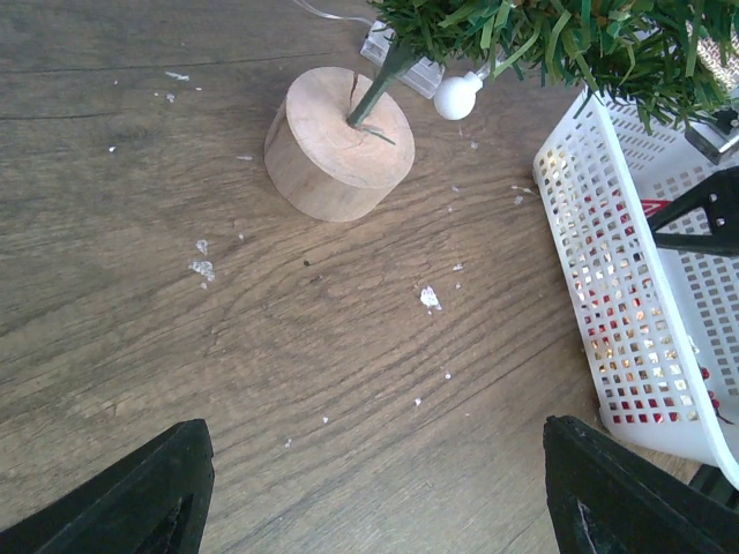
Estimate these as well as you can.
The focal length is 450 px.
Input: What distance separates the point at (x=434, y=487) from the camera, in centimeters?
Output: 29.3 cm
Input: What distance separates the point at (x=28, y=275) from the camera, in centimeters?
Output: 22.5 cm
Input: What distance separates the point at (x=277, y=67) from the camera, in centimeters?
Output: 34.7 cm
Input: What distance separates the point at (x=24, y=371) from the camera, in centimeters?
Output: 21.2 cm
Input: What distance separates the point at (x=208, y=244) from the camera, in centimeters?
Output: 27.5 cm
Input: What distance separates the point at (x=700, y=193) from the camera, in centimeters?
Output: 37.3 cm
